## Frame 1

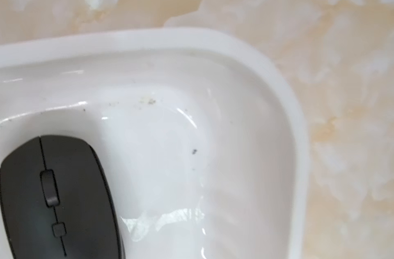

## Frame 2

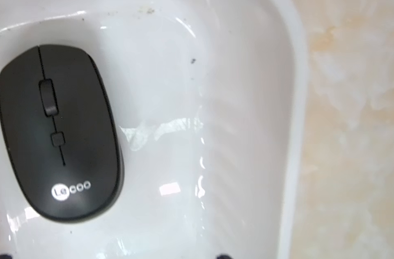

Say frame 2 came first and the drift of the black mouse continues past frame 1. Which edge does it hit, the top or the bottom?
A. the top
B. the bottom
B.

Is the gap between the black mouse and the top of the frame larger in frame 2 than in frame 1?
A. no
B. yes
A.

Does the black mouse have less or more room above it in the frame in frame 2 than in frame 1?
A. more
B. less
B.

